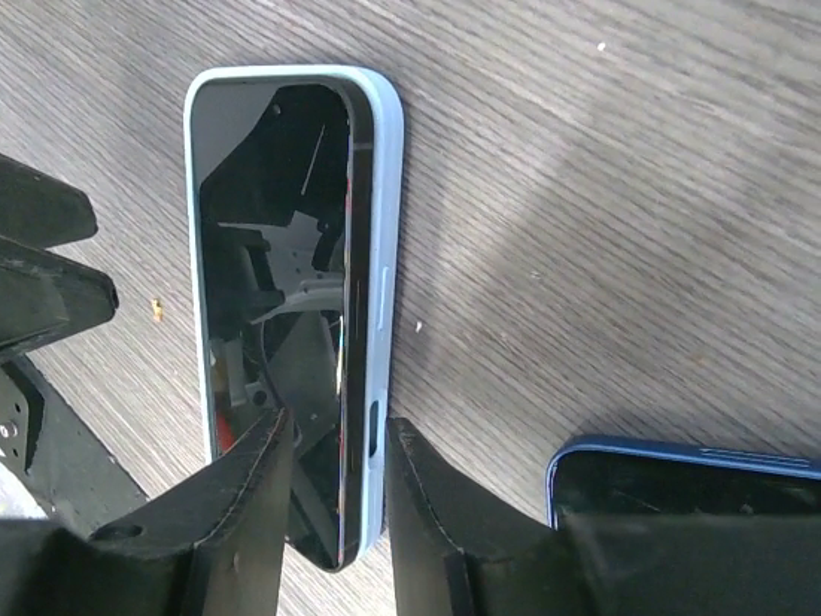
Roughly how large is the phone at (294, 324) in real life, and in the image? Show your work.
Real size: about 14.4 cm
Edge pixels: (294, 66), (294, 546)
Size in the image = 546 - 66 = 480 px
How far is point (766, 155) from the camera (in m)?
0.106
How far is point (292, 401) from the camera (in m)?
0.180
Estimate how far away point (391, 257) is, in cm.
15.4
